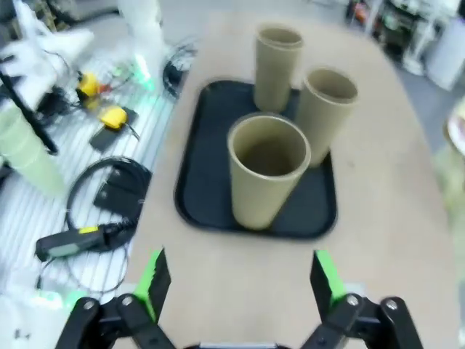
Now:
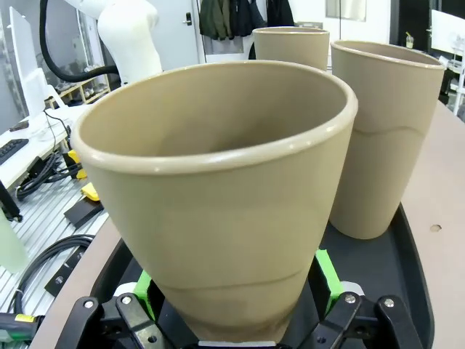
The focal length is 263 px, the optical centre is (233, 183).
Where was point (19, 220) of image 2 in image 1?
[57, 154]
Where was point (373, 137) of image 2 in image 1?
[316, 126]
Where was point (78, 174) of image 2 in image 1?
[90, 104]
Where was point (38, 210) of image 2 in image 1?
[60, 140]
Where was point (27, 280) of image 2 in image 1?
[72, 200]
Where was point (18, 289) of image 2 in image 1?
[67, 210]
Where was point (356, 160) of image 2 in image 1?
[307, 133]
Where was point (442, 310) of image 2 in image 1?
[345, 207]
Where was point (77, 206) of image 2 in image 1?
[99, 134]
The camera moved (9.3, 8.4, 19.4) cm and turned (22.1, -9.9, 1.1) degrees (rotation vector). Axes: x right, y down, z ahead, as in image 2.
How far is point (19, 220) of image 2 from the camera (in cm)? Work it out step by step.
Match in image 1: (57, 154)
Lens distortion: too large to triangulate
Depth ≈ 39.0 cm
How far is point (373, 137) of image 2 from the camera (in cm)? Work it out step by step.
Match in image 1: (316, 126)
Lens distortion: too large to triangulate
Depth ≈ 15.3 cm
